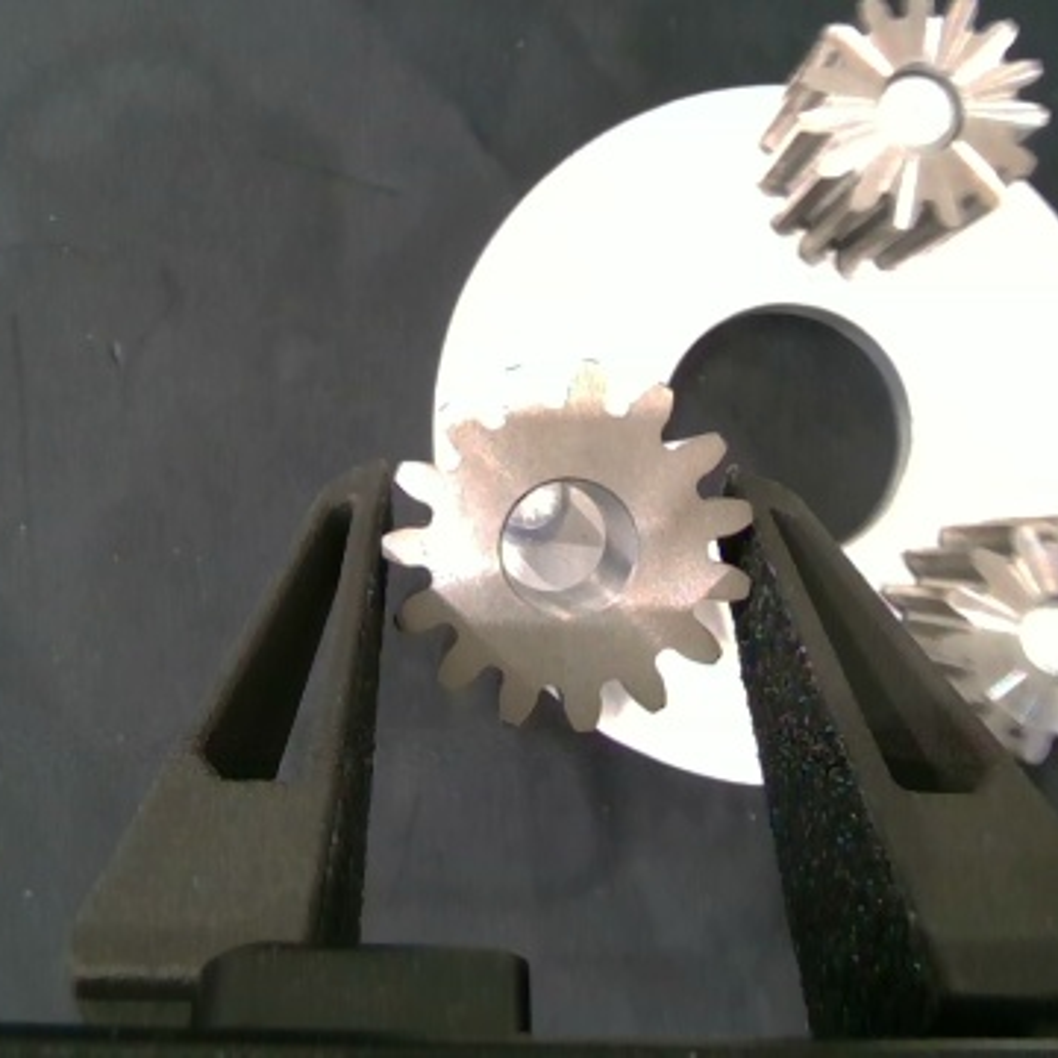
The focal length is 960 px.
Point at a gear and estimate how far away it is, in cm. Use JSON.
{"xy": [536, 606], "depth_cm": 10.6}
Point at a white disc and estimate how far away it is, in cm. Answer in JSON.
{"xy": [633, 254], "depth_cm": 19.0}
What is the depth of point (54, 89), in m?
0.20
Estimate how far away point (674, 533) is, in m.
0.11
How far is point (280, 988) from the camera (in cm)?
6.1
